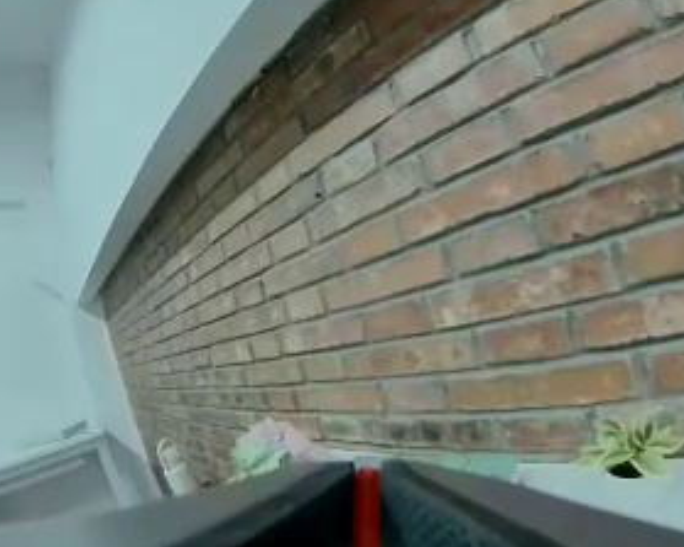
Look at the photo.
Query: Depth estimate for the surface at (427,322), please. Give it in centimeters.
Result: 48.3
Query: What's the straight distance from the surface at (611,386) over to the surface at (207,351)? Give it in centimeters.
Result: 94.8
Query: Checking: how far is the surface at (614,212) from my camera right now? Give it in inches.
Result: 12.2
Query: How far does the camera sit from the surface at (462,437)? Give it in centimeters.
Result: 46.8
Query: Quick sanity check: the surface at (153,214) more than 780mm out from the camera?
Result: Yes.
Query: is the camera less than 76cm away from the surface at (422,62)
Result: Yes.
